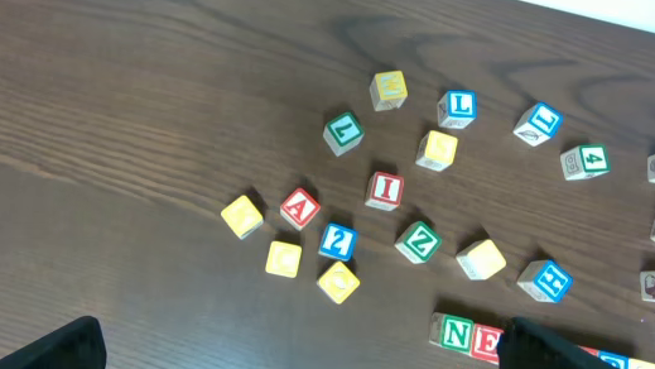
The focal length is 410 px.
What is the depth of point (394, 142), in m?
0.454
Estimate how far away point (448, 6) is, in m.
0.494
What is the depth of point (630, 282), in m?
0.432
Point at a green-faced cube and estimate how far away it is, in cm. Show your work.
Location: (417, 245)
Edges: (407, 256), (431, 228)
Apparent span = √((431 − 407)² + (256 − 228)²) = 37 px
True span ≈ 3.6 cm
Depth = focal length × true span ÷ apparent span = 410 × 3.6 ÷ 37 = 39.9 cm
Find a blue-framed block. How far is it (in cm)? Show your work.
Location: (338, 240)
Edges: (333, 258), (343, 227)
Apparent span = √((343 − 333)² + (258 − 227)²) = 33 px
True span ≈ 3.2 cm
Depth = focal length × true span ÷ apparent span = 410 × 3.2 ÷ 33 = 39.8 cm
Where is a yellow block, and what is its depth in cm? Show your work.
Location: (338, 282)
Edges: (327, 293), (350, 271)
Apparent span = √((350 − 327)² + (293 − 271)²) = 32 px
True span ≈ 3.0 cm
Depth = focal length × true span ÷ apparent span = 410 × 3.0 ÷ 32 = 38.4 cm
